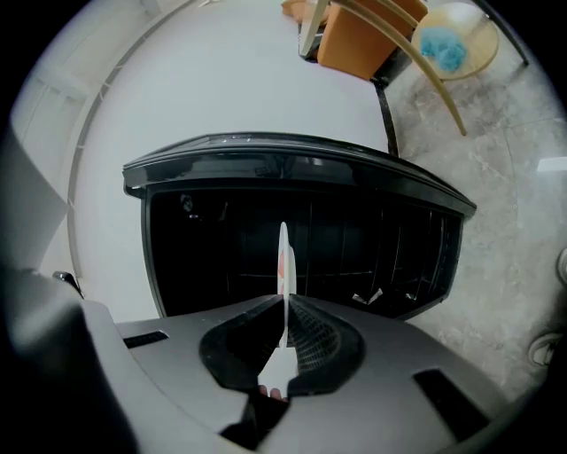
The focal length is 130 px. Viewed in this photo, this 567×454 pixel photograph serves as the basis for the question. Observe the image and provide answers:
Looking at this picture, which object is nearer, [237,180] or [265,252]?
[237,180]

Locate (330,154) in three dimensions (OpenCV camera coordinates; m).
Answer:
(0.070, -0.113, 0.182)

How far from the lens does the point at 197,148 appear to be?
17.0 cm

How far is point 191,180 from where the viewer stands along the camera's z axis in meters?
0.200

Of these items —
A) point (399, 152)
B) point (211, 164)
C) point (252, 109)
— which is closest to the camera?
point (211, 164)

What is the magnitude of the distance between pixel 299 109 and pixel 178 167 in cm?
76.3

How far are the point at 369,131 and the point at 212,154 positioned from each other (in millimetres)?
996

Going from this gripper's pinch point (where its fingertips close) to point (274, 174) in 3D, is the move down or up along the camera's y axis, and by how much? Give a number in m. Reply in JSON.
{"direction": "up", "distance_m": 0.139}

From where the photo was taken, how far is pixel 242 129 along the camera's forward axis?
22.86 inches

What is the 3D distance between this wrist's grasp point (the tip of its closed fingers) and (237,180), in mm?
182

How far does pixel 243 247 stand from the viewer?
1.817 ft

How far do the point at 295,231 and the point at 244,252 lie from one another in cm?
23.5

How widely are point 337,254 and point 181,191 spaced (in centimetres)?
62.9

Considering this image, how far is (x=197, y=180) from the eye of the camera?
0.201m

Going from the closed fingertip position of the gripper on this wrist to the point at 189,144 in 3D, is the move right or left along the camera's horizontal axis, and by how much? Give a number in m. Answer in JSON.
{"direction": "left", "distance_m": 0.296}

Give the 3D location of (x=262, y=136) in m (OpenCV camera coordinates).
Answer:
(-0.084, -0.350, 0.440)

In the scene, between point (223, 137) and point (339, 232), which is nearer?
point (223, 137)

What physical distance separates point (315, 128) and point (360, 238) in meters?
0.640

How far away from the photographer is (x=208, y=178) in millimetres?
200

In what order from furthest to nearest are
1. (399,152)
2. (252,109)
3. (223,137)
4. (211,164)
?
(399,152) → (252,109) → (223,137) → (211,164)

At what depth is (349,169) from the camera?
0.196 meters

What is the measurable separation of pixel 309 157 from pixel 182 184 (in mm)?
233

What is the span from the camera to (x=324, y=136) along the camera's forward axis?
63.7 cm

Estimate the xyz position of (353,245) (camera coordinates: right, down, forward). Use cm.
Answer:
(33.9, 8.0, 60.8)

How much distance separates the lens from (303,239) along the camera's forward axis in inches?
22.62

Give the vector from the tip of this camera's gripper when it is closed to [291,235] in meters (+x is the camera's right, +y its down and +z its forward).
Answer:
(0.037, -0.025, 0.461)
